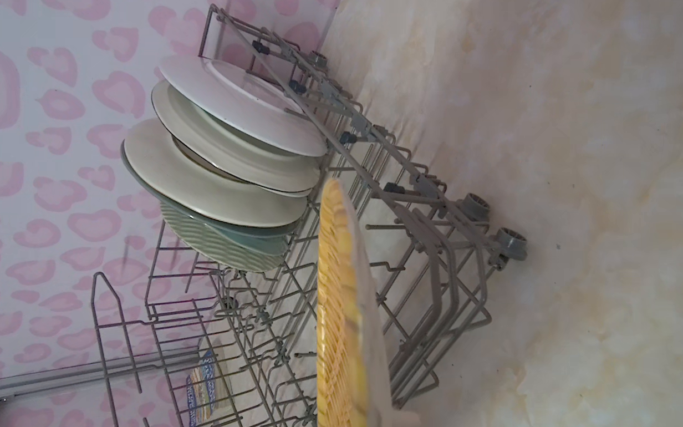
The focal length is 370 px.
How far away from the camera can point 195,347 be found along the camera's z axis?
38.59 inches

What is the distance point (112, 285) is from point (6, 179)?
264 mm

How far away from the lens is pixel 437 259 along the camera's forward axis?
0.725 feet

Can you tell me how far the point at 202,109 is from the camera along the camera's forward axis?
400 mm

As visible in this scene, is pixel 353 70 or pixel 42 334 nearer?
pixel 353 70

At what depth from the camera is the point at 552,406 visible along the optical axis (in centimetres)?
29.8

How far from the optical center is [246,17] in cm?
56.4

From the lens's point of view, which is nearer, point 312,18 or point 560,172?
point 560,172

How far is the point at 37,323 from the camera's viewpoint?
0.737 meters

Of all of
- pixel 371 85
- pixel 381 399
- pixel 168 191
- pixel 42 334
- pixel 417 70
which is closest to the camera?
pixel 381 399

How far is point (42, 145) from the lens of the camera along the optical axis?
560mm

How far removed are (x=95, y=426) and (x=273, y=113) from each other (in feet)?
2.619

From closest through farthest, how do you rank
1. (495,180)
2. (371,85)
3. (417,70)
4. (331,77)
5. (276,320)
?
(495,180) < (417,70) < (371,85) < (331,77) < (276,320)

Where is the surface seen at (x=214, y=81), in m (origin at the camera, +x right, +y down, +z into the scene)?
(-0.126, -0.122, 0.401)

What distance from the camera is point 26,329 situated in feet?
2.404

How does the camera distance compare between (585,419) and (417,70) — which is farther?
(417,70)

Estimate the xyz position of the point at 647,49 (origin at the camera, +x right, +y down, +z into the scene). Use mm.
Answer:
(228, -113, 269)

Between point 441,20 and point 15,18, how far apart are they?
475 mm

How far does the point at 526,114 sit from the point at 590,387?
227 millimetres

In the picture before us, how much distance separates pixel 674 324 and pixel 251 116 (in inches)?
15.51

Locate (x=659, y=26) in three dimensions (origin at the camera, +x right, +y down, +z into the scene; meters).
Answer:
(0.232, -0.127, 0.264)

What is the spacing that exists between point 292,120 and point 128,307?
2.015 feet

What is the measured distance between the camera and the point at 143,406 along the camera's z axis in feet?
2.868
